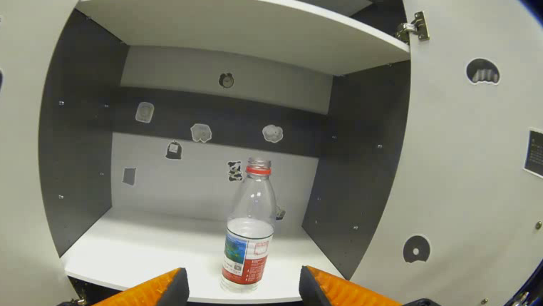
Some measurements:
Query: In the real world, how wide is the bottle at (251, 219)?
a: 3.9 centimetres b: 5.7 centimetres
Result: b
Query: From where this photo was taken, how far away is the bottle at (251, 219)?
a: 15.7 centimetres b: 26.0 centimetres
Result: b
